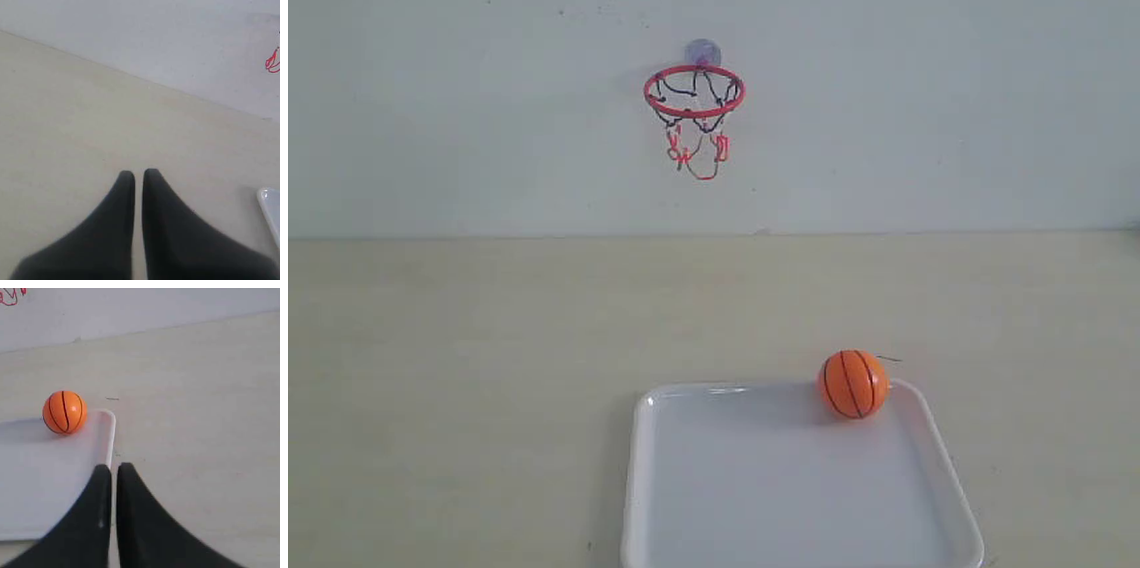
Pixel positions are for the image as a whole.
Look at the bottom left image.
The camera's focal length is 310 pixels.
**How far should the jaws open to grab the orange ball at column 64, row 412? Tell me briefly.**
Edge to edge, the orange ball at column 64, row 412 spans 5.8 cm.

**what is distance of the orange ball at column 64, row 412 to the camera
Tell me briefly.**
The distance from the camera to the orange ball at column 64, row 412 is 39.6 cm.

